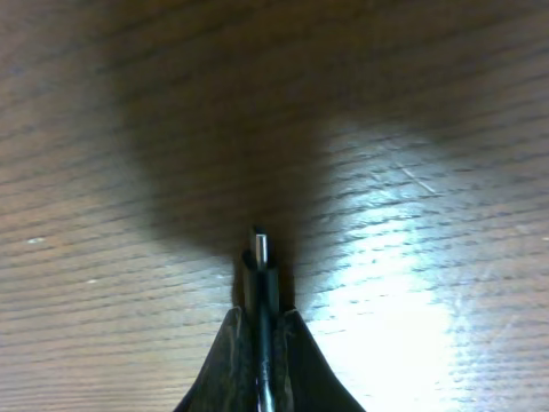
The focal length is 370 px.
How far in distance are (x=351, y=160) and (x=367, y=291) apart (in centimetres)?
3.4

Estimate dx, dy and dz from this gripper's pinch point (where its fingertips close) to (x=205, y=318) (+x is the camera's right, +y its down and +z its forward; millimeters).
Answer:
(-13, -4, 3)

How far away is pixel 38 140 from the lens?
0.242 feet

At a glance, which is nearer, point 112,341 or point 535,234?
point 535,234

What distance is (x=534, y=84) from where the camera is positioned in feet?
0.206

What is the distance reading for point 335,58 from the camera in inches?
2.47

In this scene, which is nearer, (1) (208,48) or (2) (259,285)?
(1) (208,48)

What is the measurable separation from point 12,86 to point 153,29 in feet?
0.104

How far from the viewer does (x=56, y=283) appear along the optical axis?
95 millimetres

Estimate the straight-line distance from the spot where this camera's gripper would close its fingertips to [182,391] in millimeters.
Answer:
41

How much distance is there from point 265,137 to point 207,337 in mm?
61

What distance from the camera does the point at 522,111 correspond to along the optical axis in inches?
2.57

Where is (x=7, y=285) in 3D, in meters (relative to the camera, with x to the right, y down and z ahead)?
(-0.073, 0.022, 0.097)

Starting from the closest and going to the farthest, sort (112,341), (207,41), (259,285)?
(207,41) < (259,285) < (112,341)

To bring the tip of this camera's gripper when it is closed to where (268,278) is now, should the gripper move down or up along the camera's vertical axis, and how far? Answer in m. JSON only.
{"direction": "up", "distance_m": 0.018}

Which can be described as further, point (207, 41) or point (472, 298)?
point (472, 298)

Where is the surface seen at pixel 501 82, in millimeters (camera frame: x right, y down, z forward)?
(38, -20, 63)

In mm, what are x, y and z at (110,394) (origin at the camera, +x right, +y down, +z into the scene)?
(-55, 63, 121)

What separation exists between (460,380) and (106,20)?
0.120m

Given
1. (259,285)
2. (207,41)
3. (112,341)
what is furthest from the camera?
(112,341)

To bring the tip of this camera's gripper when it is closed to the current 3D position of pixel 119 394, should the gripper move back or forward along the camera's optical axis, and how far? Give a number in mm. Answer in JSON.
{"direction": "forward", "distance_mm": 25}

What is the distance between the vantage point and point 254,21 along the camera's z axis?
0.060 m

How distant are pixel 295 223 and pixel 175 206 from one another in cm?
2.6

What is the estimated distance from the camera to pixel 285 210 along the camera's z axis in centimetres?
7.9

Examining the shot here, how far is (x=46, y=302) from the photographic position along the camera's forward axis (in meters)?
0.099

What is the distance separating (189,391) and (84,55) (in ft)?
0.203

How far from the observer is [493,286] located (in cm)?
8.6
